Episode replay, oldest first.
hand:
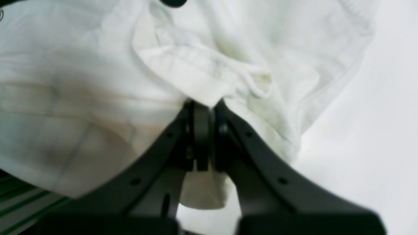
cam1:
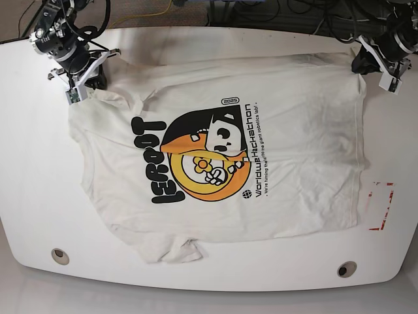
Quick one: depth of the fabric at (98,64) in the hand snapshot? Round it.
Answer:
roughly 5 inches
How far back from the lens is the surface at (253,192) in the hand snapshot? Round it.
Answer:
roughly 3 inches
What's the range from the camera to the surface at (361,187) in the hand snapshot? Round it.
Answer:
roughly 7 inches
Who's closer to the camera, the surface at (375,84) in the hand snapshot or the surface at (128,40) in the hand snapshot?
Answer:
the surface at (128,40) in the hand snapshot
